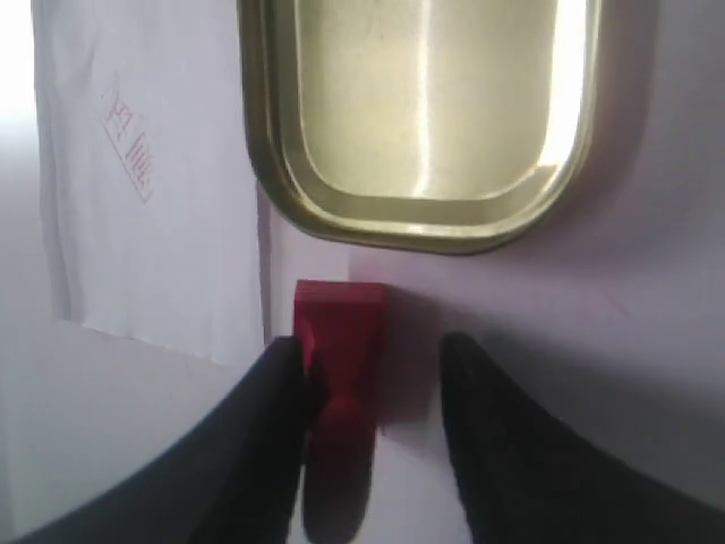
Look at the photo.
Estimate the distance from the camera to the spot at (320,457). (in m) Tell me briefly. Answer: Its depth is about 0.105 meters.
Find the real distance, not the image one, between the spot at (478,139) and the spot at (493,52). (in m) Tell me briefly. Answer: Close to 0.018 meters.
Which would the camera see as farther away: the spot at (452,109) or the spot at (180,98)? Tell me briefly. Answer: The spot at (180,98) is further away.
